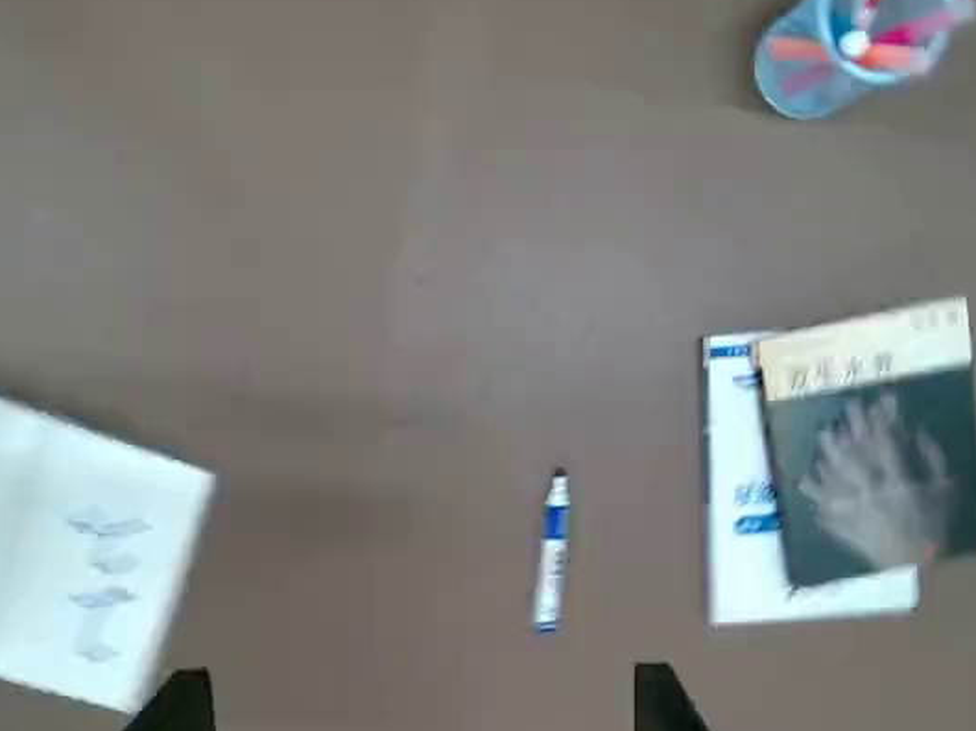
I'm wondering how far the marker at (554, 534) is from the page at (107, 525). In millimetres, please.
roughly 359 millimetres

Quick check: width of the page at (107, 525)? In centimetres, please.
roughly 13.2 centimetres

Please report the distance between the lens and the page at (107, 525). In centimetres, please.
roughly 56.9 centimetres

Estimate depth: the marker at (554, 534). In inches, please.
roughly 23.0 inches

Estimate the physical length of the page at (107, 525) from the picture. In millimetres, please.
roughly 216 millimetres

